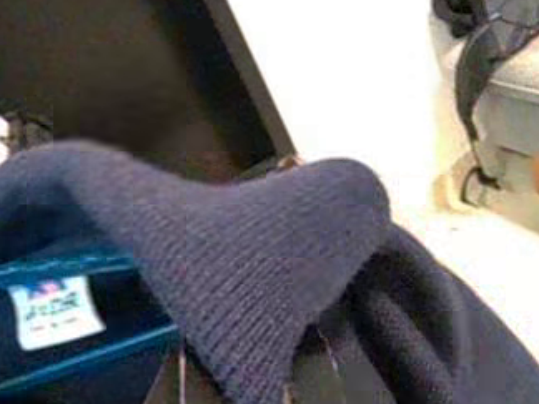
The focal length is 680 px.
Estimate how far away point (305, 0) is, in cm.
102.5
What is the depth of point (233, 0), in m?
0.977
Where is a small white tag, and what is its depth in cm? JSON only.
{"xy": [55, 310], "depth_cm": 14.8}
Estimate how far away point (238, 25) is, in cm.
97.3
